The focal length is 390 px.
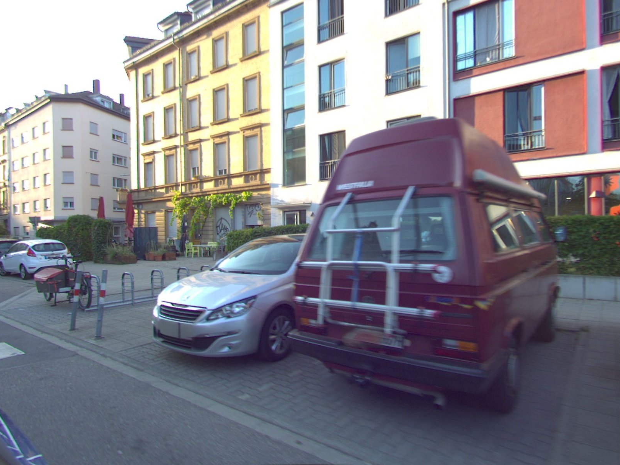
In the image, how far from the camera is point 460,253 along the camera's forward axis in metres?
2.94

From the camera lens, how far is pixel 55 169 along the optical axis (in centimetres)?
4260

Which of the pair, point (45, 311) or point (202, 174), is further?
point (202, 174)

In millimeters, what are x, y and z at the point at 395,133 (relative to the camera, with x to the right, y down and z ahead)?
(779, -884, 3540)

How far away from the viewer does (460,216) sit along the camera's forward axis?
282cm

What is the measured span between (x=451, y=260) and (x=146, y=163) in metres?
31.5

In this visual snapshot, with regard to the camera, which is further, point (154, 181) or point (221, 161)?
point (154, 181)

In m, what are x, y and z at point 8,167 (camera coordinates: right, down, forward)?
(-40.52, -8.42, 51.85)

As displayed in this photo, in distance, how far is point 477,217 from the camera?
9.14 feet

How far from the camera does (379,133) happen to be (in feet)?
12.3

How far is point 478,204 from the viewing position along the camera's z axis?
283 cm

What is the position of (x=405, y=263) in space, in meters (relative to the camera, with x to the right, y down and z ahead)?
(0.71, 0.22, 2.86)

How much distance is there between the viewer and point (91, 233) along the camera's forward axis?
20.8 m

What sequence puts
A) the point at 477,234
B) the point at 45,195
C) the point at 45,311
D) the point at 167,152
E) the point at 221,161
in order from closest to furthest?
1. the point at 477,234
2. the point at 45,311
3. the point at 221,161
4. the point at 167,152
5. the point at 45,195

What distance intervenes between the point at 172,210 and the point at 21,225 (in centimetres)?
3326

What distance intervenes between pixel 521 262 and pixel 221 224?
2222 centimetres

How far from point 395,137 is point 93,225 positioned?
2126cm

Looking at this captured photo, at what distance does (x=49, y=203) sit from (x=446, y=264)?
51.1 meters

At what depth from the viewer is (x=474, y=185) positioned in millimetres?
2834

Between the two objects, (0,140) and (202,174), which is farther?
(0,140)

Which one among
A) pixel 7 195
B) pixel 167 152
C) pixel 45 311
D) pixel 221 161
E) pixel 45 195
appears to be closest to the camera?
pixel 45 311

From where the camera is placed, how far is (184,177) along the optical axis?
27690 mm

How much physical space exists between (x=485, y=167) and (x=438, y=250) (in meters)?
0.88
